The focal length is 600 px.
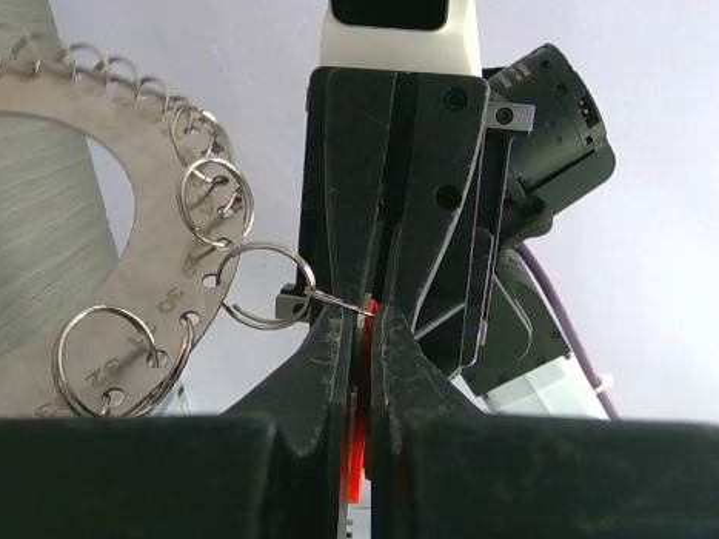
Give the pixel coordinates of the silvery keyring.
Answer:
(147,230)

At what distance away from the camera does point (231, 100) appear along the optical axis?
62.4 centimetres

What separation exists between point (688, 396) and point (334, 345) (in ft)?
2.462

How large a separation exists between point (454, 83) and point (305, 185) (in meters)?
0.061

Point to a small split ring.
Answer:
(265, 285)

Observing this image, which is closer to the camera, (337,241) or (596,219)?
(337,241)

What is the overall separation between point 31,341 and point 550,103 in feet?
1.325

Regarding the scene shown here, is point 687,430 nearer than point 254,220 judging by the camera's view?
Yes

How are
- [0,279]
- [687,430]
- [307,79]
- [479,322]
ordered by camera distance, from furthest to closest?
[307,79] → [0,279] → [479,322] → [687,430]

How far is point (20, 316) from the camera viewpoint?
446 mm

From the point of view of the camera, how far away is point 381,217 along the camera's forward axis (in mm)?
182

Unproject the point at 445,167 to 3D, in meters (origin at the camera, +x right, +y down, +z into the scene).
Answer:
(0.026, -0.031, 0.183)

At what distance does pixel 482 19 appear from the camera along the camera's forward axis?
1.933 ft

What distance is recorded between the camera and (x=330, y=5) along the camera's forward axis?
0.204 m

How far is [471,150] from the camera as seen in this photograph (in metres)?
0.184

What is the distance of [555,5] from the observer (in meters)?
0.585

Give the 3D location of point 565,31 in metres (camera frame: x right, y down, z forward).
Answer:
(0.207, -0.238, 0.591)

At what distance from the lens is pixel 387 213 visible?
0.602ft

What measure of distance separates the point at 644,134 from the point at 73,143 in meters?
0.570
